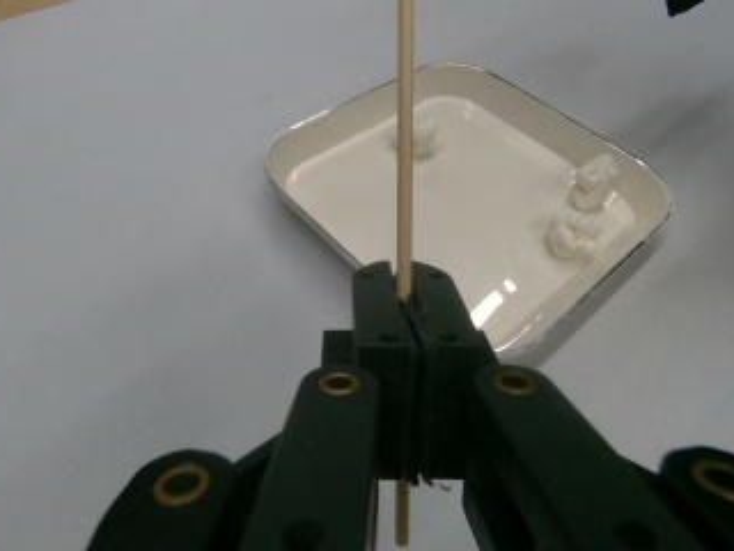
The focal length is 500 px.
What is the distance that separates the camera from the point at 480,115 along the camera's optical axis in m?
0.286

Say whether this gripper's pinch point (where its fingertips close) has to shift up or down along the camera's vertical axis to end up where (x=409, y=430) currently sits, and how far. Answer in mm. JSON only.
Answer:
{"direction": "down", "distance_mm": 17}

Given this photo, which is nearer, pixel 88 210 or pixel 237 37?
pixel 88 210

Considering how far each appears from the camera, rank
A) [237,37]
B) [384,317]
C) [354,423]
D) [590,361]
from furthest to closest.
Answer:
[237,37] > [590,361] > [384,317] > [354,423]

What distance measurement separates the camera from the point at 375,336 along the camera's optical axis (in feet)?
0.265

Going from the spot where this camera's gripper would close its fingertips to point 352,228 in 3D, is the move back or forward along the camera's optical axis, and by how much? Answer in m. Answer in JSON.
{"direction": "forward", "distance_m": 0.115}

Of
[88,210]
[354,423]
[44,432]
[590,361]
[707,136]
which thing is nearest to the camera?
[354,423]

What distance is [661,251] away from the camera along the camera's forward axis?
238mm

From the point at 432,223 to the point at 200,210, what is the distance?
10.9 cm

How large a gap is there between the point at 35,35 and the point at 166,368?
10.41 inches

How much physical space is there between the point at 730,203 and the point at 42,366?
1.068 feet

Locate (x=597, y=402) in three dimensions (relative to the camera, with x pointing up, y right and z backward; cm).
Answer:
(-4.8, 8.6, -18.8)

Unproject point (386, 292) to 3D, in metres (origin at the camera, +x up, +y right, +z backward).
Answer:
(-0.003, 0.004, -0.095)

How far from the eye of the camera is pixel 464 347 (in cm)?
7.7

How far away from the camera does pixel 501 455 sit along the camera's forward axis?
6.2 centimetres

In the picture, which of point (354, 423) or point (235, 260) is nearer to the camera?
point (354, 423)

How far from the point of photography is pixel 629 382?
0.195 meters

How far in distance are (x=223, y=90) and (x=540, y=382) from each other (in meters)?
0.271

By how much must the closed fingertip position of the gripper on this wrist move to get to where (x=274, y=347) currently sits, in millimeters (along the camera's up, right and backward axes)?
(-20, -41, -77)

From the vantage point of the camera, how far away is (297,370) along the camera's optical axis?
0.610 ft

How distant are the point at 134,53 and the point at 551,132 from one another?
0.254m

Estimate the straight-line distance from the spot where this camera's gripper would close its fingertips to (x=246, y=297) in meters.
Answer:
0.105

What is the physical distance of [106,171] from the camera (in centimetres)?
24.1

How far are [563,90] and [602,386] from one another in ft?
0.659

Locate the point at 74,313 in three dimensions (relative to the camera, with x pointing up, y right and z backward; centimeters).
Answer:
(-1.5, -11.6, -19.2)

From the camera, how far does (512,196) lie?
0.817ft
